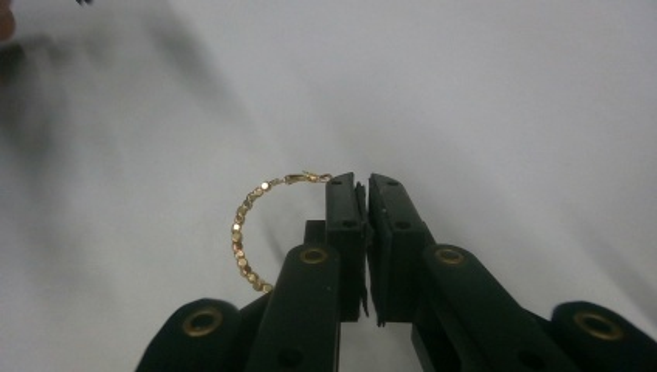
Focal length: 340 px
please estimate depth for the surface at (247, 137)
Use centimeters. 16.5
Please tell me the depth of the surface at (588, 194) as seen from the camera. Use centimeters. 15.1
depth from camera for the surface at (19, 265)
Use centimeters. 13.7
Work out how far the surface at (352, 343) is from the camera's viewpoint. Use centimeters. 12.5
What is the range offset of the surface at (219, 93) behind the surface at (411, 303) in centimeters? 9.6
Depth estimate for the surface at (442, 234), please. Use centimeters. 14.3
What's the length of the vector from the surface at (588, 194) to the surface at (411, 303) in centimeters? 12.3
